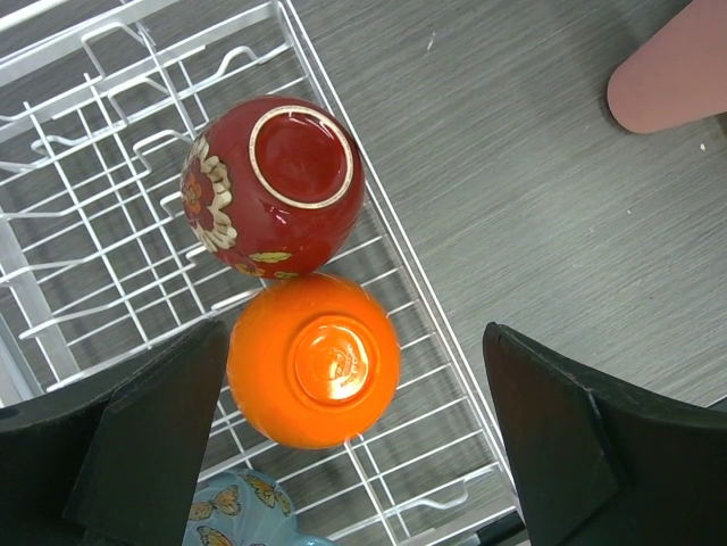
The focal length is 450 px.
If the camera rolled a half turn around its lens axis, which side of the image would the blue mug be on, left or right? Right.
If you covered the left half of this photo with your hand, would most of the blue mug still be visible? No.
